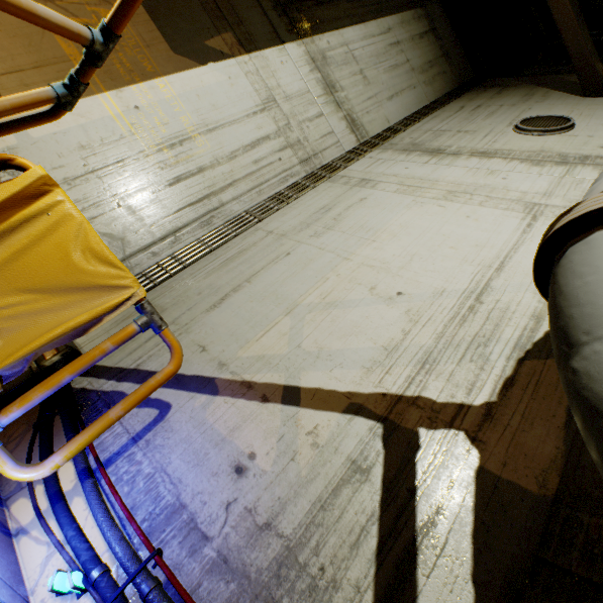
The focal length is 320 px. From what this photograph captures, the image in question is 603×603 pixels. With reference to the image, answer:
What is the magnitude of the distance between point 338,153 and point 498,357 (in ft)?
15.5

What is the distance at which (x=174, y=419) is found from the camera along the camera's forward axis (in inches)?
90.4

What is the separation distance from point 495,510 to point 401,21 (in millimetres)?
9557

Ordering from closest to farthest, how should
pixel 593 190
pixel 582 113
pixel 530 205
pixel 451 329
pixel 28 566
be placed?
pixel 593 190 → pixel 28 566 → pixel 451 329 → pixel 530 205 → pixel 582 113

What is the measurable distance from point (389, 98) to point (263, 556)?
786 cm

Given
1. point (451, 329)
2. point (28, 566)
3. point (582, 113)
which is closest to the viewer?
point (28, 566)

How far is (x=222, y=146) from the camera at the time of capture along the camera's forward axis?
15.2ft

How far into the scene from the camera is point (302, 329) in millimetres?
2778

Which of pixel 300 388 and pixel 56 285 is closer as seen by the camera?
pixel 56 285

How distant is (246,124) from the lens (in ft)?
16.1

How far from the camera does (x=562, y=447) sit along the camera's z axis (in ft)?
5.87

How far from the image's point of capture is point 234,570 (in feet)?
5.22

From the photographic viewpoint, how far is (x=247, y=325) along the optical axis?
2923mm

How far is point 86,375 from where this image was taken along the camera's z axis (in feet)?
9.08

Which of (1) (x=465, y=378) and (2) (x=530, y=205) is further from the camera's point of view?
(2) (x=530, y=205)

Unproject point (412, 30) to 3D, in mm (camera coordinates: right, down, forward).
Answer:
(2589, -6335, 7667)

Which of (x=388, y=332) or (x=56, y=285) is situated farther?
(x=388, y=332)

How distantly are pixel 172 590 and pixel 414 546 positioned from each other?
3.95 feet

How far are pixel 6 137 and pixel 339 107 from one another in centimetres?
500

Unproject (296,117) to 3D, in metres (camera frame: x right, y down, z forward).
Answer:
(-0.09, -3.08, 5.44)

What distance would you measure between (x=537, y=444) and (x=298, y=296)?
6.76 feet

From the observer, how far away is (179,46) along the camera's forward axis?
4.52 meters

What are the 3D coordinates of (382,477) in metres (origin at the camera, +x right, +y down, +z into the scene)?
(0.45, 0.98, 1.81)
